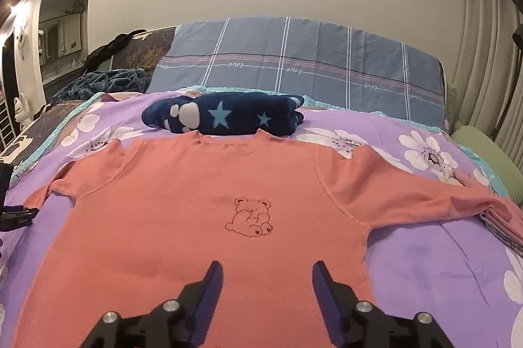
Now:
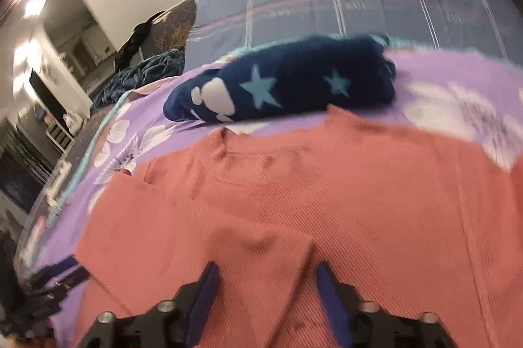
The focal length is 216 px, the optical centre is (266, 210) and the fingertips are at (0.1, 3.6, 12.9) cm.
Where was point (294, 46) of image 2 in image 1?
[246, 95]
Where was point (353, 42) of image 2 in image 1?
[278, 98]
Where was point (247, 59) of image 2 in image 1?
[216, 96]
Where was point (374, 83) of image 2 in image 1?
[283, 121]
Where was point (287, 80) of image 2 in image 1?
[237, 113]
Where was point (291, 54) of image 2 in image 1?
[243, 99]
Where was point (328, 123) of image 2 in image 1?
[256, 136]
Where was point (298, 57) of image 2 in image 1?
[247, 101]
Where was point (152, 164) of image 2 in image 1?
[145, 141]
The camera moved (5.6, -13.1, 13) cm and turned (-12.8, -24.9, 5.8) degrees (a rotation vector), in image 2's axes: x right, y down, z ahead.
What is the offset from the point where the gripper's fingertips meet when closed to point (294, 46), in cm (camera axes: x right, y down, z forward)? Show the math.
Match in image 1: (246, 95)
Lens distortion: too large to triangulate
Depth ≈ 18.3 cm
Right of the camera ≈ 3.0 cm
Down from the camera ≈ -17.8 cm
From the fingertips = (right, down, depth) - fingertips = (3.0, -17.8, 18.3) - (0.1, 3.6, 12.9) = (2.9, -21.4, 5.4) cm
Between the fingers? no
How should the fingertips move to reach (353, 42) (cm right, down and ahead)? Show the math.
Match in image 1: (278, 98)
Lens distortion: too large to triangulate
Depth ≈ 14.4 cm
Right of the camera ≈ 8.2 cm
Down from the camera ≈ -15.9 cm
From the fingertips = (right, down, depth) - fingertips = (8.2, -15.9, 14.4) - (0.1, 3.6, 12.9) = (8.1, -19.5, 1.5) cm
Between the fingers? no
